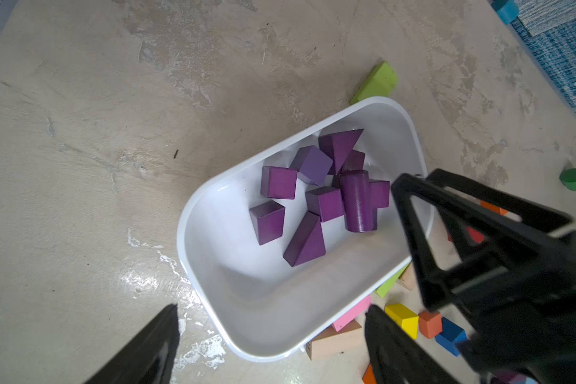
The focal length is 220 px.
From the camera's view, the hand is located, with respect to the green block @ [375, 83], on the left.
From the camera's view, the hand is located, with respect to the white storage bin @ [258, 305], on the right.
For the green block @ [375, 83] versus the white storage bin @ [258, 305] in the camera frame, the vertical direction is up.
